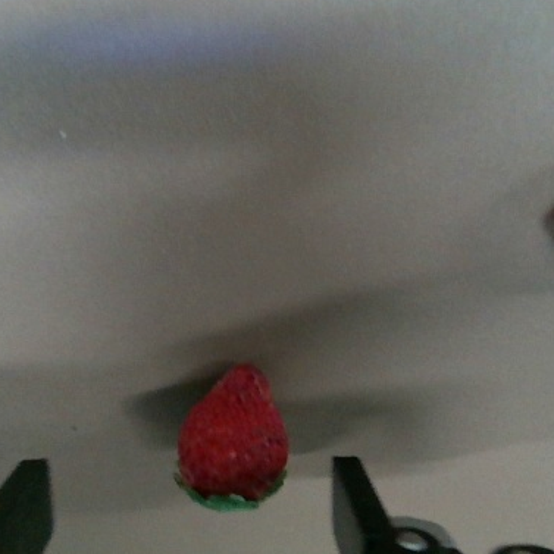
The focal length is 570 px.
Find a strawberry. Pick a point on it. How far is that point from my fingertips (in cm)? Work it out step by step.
Where the fingertips would meet: pixel (194, 492), depth ≈ 16.4 cm
Strawberry: pixel (232, 437), depth ≈ 14.4 cm
Forward = object depth − fingertip depth = 14.4 − 16.4 = -2.0 cm
Right of the fingertips ≈ 1.1 cm
Down from the fingertips ≈ -2.2 cm
Total distance = √(forward² + right² + down²) = √((-2.0)² + 1.1² + (-2.2)²) = 3.2 cm
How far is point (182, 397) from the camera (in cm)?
16.1
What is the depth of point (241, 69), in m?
0.118
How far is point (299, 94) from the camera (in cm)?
12.0
